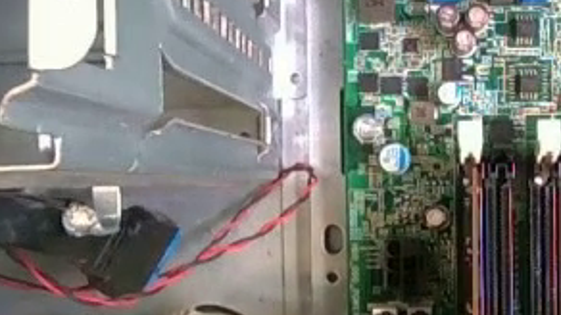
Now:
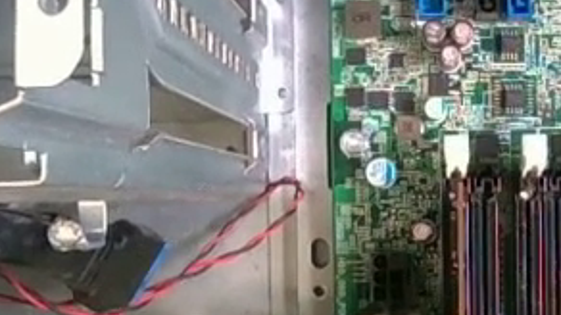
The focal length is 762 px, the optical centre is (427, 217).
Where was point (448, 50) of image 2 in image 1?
[462, 35]
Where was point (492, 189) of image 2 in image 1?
[506, 174]
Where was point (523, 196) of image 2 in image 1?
[537, 182]
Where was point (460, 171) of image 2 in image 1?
[474, 157]
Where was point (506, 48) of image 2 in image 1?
[520, 33]
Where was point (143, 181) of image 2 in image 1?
[156, 166]
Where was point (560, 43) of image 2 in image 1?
out of view
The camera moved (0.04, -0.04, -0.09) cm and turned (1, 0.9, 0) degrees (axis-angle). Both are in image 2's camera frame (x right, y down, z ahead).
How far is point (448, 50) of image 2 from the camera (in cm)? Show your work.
Same point in image 1: (462, 35)
Lens distortion: small
Without the rotation = (462, 35) rotated by (-1, -0.9, 0) degrees = (450, 49)
Parallax in x = 450 - 448 = 2 px, too small to triangulate
Depth ≈ 20.8 cm
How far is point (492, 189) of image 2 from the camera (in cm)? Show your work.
Same point in image 1: (506, 174)
Lens distortion: small
Without the rotation = (506, 174) rotated by (-1, -0.9, 0) degrees = (494, 187)
Parallax in x = 494 - 492 = 2 px, too small to triangulate
Depth ≈ 20.9 cm
